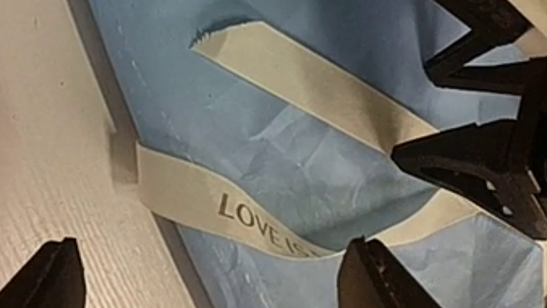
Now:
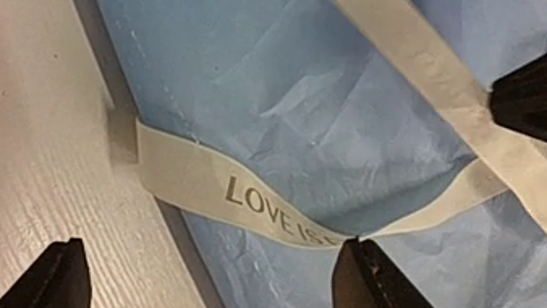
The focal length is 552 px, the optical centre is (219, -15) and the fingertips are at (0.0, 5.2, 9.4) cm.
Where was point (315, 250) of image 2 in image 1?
[302, 261]
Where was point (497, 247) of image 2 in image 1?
[480, 264]
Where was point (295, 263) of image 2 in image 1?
[284, 275]
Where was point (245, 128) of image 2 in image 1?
[236, 150]
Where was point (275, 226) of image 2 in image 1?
[265, 239]
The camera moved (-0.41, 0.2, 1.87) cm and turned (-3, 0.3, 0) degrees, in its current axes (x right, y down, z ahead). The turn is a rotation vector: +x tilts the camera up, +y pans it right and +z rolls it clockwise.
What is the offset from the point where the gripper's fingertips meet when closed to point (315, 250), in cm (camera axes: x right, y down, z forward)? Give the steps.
Match in image 1: (302, 261)
Lens distortion: too large to triangulate
Depth ≈ 20.3 cm
Right of the camera ≈ 3.9 cm
Down from the camera ≈ 10.7 cm
Offset = (right, down, depth) - fingertips = (3.9, 10.7, 20.3) - (0.0, 5.2, 9.4) = (3.9, 5.5, 10.9) cm
Between the fingers? no
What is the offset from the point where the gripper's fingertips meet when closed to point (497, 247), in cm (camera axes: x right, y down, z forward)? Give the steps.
Match in image 1: (480, 264)
Lens distortion: too large to triangulate
Depth ≈ 25.0 cm
Right of the camera ≈ 15.1 cm
Down from the camera ≈ 14.2 cm
Offset = (right, down, depth) - fingertips = (15.1, 14.2, 25.0) - (0.0, 5.2, 9.4) = (15.1, 9.0, 15.6) cm
Between the fingers? no
